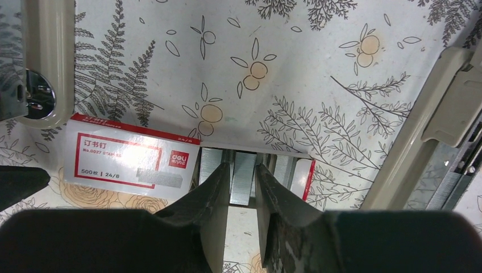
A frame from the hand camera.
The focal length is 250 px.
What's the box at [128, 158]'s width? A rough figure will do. For the box at [128, 158], the width is 4 cm.
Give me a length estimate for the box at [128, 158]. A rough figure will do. The longest measurement of the box at [128, 158] is around 7 cm.
